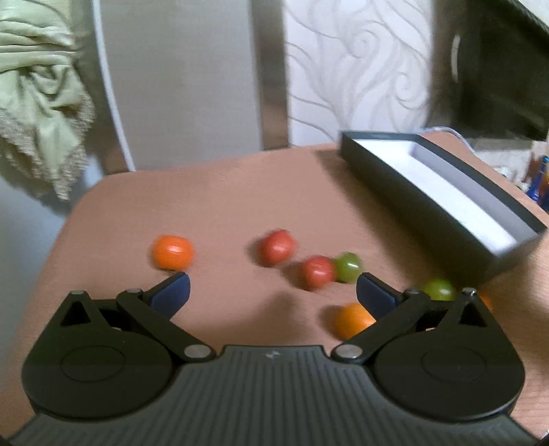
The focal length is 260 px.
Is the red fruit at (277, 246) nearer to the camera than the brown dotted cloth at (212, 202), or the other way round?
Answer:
The red fruit
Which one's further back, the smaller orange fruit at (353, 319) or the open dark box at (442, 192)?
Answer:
The open dark box
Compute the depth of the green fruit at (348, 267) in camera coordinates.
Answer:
About 21.5 cm
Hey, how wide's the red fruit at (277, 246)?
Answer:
About 3.8 cm
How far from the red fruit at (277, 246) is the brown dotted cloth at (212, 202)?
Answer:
About 14.5 cm
